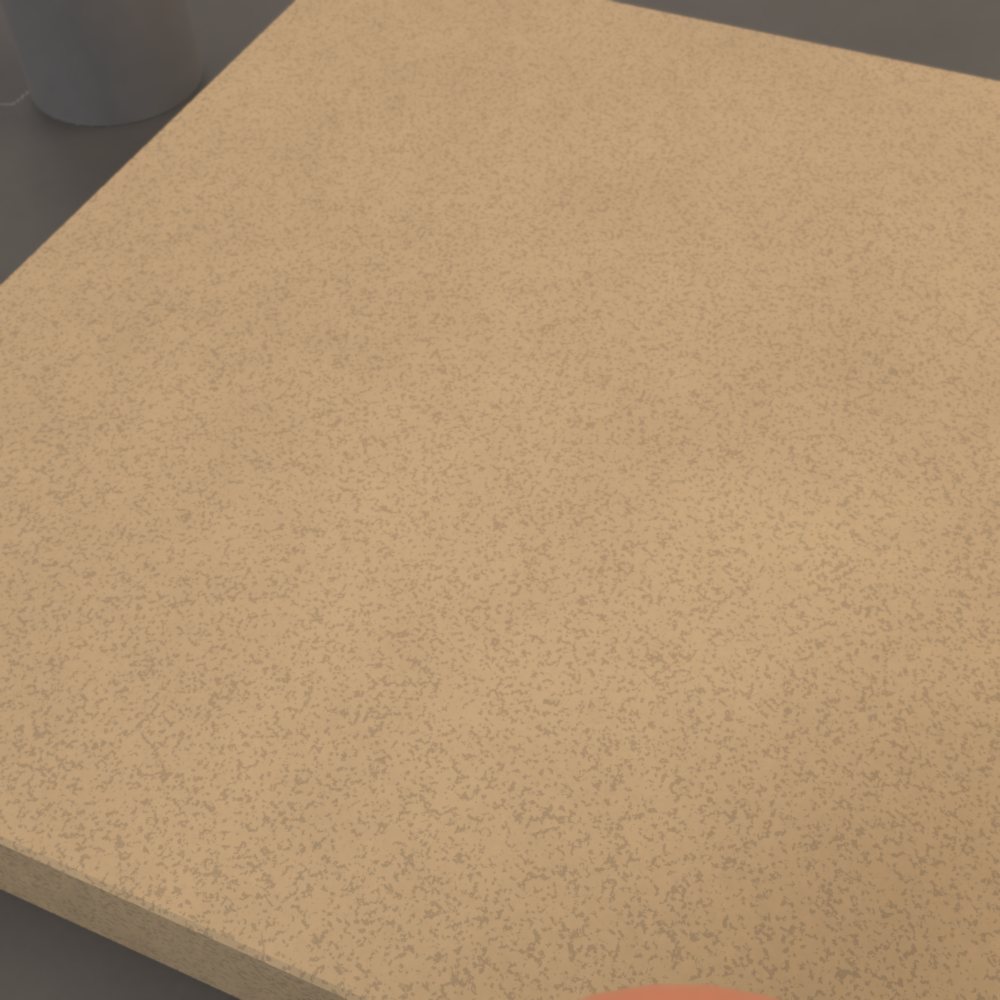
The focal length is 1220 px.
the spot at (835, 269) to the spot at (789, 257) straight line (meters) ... 0.009
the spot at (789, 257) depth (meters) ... 0.247
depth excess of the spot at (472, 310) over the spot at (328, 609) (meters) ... 0.045
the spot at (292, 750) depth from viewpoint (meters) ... 0.176
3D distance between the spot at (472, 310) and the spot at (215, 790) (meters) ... 0.107
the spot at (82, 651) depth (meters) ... 0.187
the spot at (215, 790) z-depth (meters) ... 0.172
